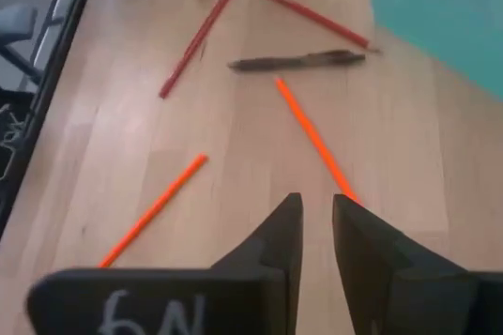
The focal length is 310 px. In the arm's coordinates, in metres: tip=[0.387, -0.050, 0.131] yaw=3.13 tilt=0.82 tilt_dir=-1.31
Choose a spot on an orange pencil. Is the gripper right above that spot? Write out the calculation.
Orange pencil: pixel (312, 138)
Spot straight below the gripper: (354, 262)
Error right in the image ~ -0.027 m
Error up in the image ~ 0.106 m
Image right, in the arm's axes = (cos(yaw), sin(yaw)) = (cos(3.13), sin(3.13)) = (-1.000, 0.012)
Image up, in the arm's axes = (-sin(yaw), cos(yaw)) = (-0.012, -1.000)
Move = error right * image right + error up * image up = -0.027 * (-1.000, 0.012) + 0.106 * (-0.012, -1.000) = (0.026, -0.106) m
Goal = tip + move = (0.387, -0.050) + (0.026, -0.106) = (0.413, -0.156) m
Length of the move = sqrt(0.026**2 + (-0.106)**2) = 0.109 m
Lined up (within 0.02 m)? 0.109 >= 0.02, so no
